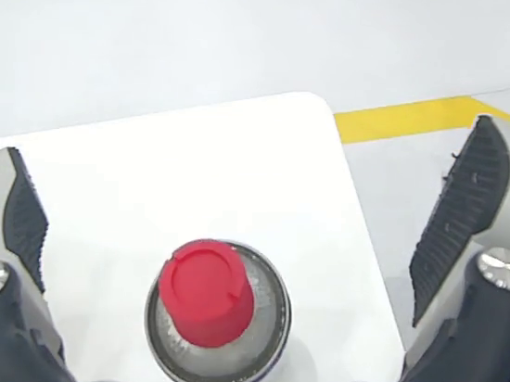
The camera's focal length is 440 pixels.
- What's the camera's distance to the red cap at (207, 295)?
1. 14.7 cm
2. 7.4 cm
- 1.
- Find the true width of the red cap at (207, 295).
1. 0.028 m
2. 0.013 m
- 1.
